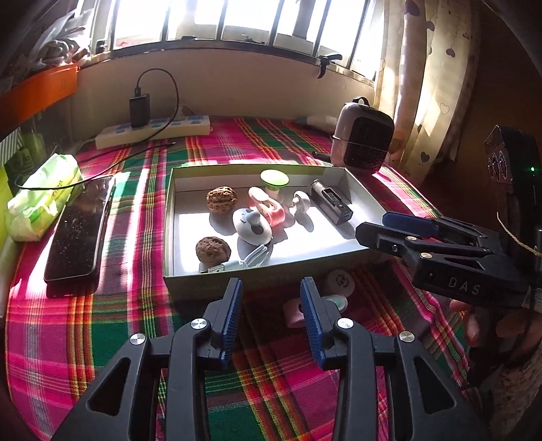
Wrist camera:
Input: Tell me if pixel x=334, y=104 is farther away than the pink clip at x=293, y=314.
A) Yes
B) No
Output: A
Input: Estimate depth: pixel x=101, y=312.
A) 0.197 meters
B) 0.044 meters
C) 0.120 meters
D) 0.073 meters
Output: C
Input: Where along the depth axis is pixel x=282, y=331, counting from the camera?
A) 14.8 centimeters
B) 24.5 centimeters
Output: A
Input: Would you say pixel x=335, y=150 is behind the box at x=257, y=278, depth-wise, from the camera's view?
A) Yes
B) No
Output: A
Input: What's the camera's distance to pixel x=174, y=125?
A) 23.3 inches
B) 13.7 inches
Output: B
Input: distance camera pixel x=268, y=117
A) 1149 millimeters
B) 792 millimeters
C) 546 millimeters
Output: C
